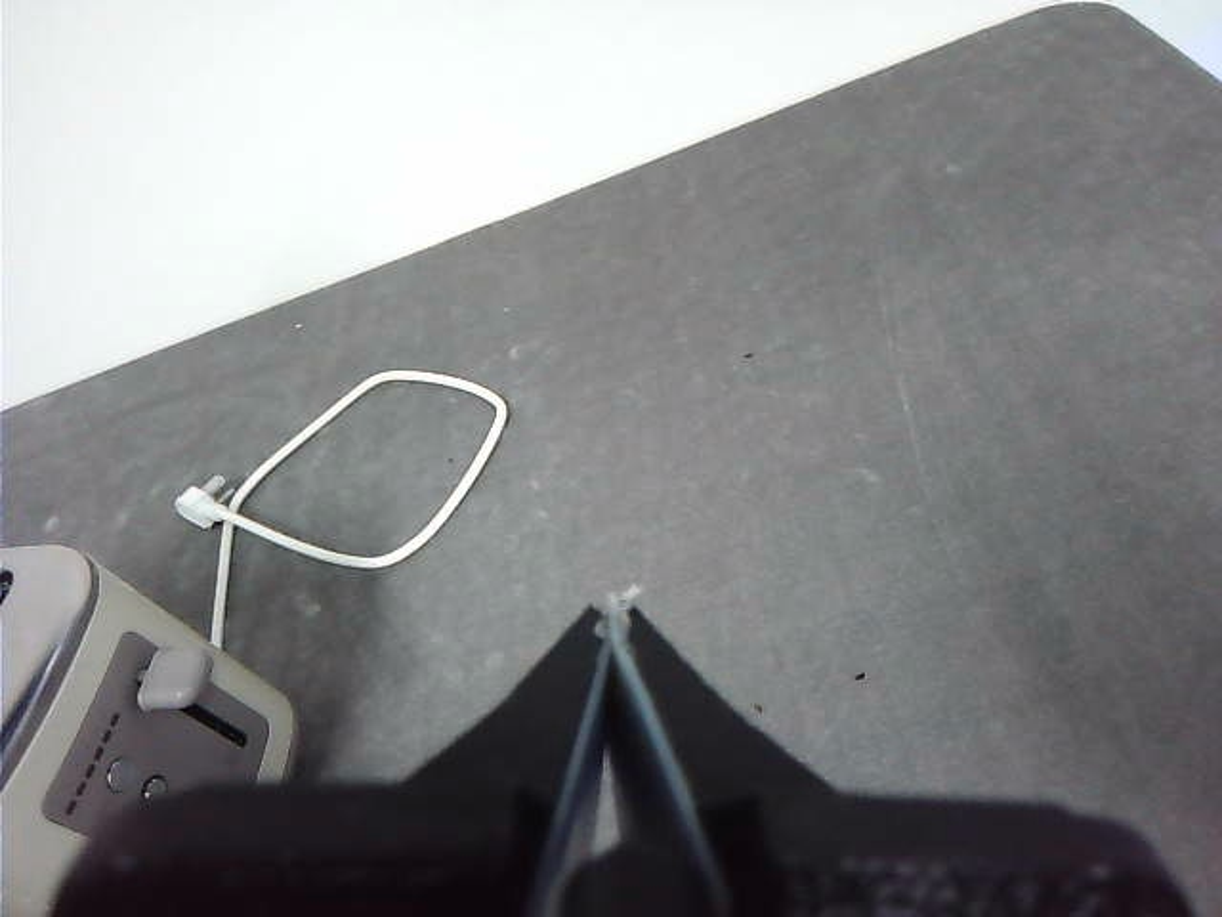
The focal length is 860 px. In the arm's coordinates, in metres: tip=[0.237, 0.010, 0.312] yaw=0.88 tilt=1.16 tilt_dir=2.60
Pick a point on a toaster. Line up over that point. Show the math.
Toaster: at (117, 707)
Going straight down, the gripper lands: below the picture
Gap right in the picture ~ -0.276 m
Gap up in the picture ~ 0.104 m
Picture right, in the arm's axes = (cos(yaw), sin(yaw)) = (cos(0.88), sin(0.88)) = (0.637, 0.771)
Picture up, in the arm's axes = (-sin(yaw), cos(yaw)) = (-0.771, 0.637)
Move = gap right * picture right + gap up * picture up = -0.276 * (0.637, 0.771) + 0.104 * (-0.771, 0.637) = (-0.256, -0.147) m
New position = tip + move = (0.237, 0.010) + (-0.256, -0.147) = (-0.019, -0.137) m
Distance to move = sqrt((-0.256)**2 + (-0.147)**2) = 0.295 m
Lined up already (within 0.02 m)? 0.295 >= 0.02, so no
